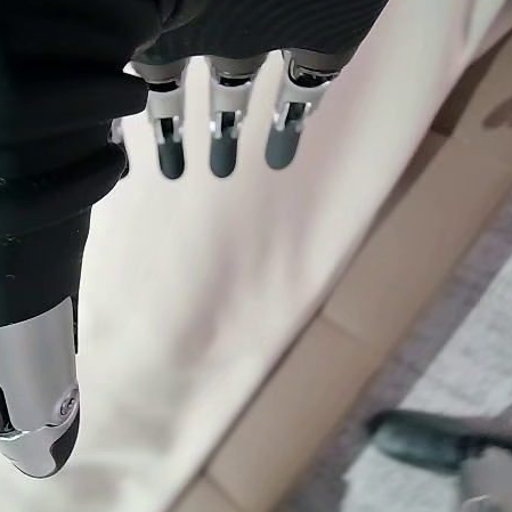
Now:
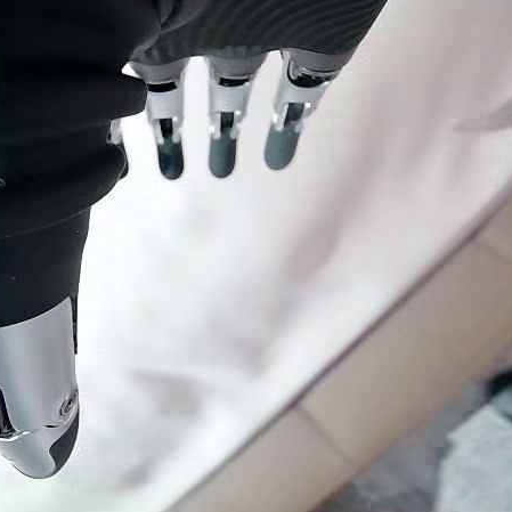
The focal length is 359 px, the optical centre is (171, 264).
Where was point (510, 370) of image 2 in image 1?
[382, 410]
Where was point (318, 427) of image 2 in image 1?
[224, 490]
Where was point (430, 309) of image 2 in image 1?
[297, 374]
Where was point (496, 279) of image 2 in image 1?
[339, 346]
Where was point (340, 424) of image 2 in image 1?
[241, 485]
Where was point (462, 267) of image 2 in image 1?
[314, 338]
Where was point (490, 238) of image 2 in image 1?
[331, 314]
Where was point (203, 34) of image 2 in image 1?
on the gripper
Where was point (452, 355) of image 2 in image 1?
[318, 411]
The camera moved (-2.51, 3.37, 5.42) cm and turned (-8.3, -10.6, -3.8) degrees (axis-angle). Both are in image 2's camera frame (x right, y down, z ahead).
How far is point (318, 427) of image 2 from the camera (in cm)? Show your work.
Match in image 1: (224, 490)
Lens distortion: small
With the camera's turn undone = (224, 490) rotated by (8.3, 10.6, 3.8) degrees = (274, 435)
Shift in x = 274 - 318 = -44 px
Pixels from centre = 274 - 171 = 103 px
Depth = (focal length * move right - pixels from centre * move ahead) / shift = (359 * (-2.51) - 103 * 5.42) / (-44) = (-901.09 - 558.26) / (-44) = -1459.35 / (-44) = 33.2 cm
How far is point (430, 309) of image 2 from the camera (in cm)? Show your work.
Match in image 1: (297, 374)
Lens distortion: small
With the camera's turn undone = (297, 374) rotated by (8.3, 10.6, 3.8) degrees = (365, 336)
Shift in x = 365 - 430 = -65 px
Pixels from centre = 365 - 171 = 194 px
Depth = (focal length * move right - pixels from centre * move ahead) / shift = (359 * (-2.51) - 194 * 5.42) / (-65) = (-901.09 - 1051.48) / (-65) = -1952.57 / (-65) = 30.0 cm
